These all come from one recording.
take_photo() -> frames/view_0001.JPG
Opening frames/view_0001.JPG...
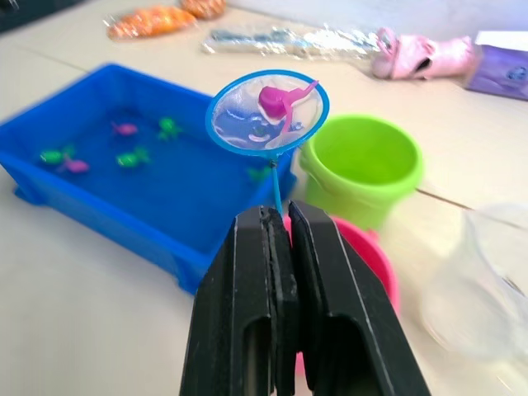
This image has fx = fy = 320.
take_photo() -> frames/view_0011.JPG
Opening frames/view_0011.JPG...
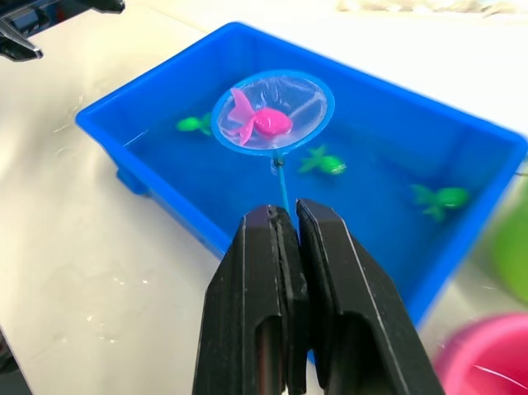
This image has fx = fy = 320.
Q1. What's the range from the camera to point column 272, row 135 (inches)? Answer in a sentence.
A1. In camera coordinates, point column 272, row 135 has a depth of 7.7 in.

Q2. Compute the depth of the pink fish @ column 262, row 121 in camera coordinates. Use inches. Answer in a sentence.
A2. From the lens, the pink fish @ column 262, row 121 is about 7.8 in away.

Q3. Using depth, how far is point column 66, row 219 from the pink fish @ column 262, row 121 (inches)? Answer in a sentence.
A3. The actual distance between point column 66, row 219 and the pink fish @ column 262, row 121 is close to 8.9 in.

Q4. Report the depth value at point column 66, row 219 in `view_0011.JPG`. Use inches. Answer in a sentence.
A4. Point column 66, row 219 in `view_0011.JPG` is at a depth of 12.0 in.

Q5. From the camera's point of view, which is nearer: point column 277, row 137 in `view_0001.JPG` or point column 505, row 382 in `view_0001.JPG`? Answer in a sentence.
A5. Looking at point column 277, row 137 in `view_0001.JPG` and point column 505, row 382 in `view_0001.JPG`, what sits nearer the lens is point column 277, row 137 in `view_0001.JPG`.

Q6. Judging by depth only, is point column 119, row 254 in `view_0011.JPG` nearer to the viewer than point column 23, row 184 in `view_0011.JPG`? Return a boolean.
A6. True

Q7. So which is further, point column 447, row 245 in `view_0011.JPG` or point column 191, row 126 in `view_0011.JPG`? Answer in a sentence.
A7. Measured from the camera, the farther of point column 447, row 245 in `view_0011.JPG` and point column 191, row 126 in `view_0011.JPG` is point column 191, row 126 in `view_0011.JPG`.

